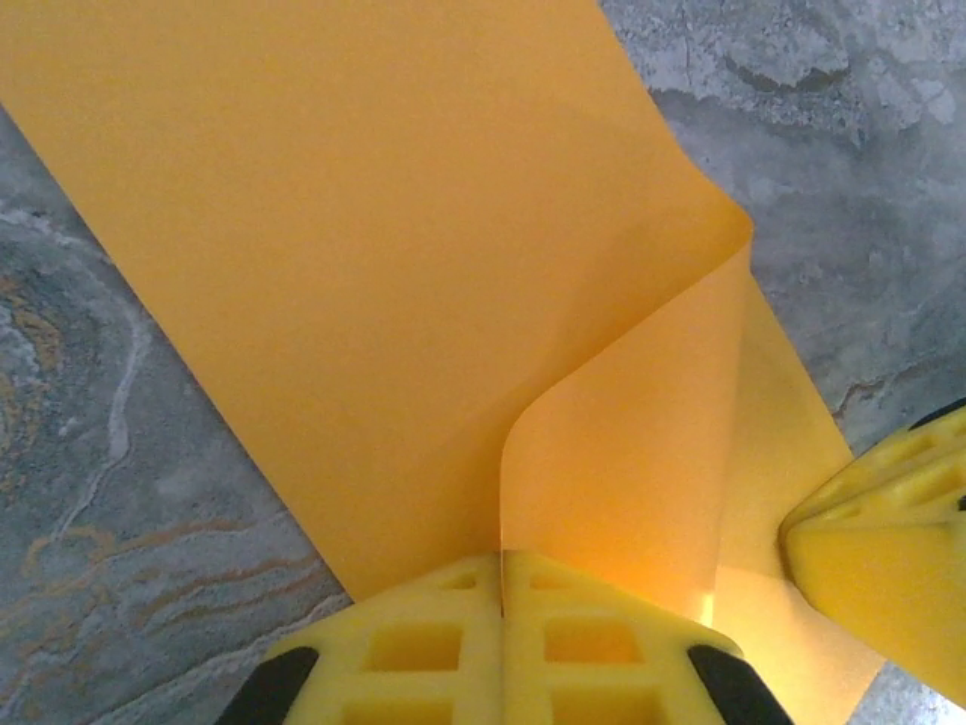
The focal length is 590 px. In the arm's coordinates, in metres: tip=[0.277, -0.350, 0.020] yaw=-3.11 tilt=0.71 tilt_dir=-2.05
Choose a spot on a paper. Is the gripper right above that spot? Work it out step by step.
Paper: at (378, 227)
Where the gripper would land: (492, 583)
Error right in the picture ≈ -0.021 m
Error up in the picture ≈ 0.056 m
Picture right, in the arm's axes = (cos(yaw), sin(yaw)) = (cos(-3.11), sin(-3.11)) = (-1.000, -0.032)
Picture up, in the arm's axes = (-sin(yaw), cos(yaw)) = (0.032, -1.000)
Move = error right × picture right + error up × picture up = -0.021 × (-1.000, -0.032) + 0.056 × (0.032, -1.000) = (0.023, -0.055) m
Target = tip + move = (0.277, -0.350) + (0.023, -0.055) = (0.300, -0.405) m
Distance to move = √(0.023² + (-0.055)²) = 0.060 m
Lined up (within 0.02 m)? 0.060 ≥ 0.02, so no
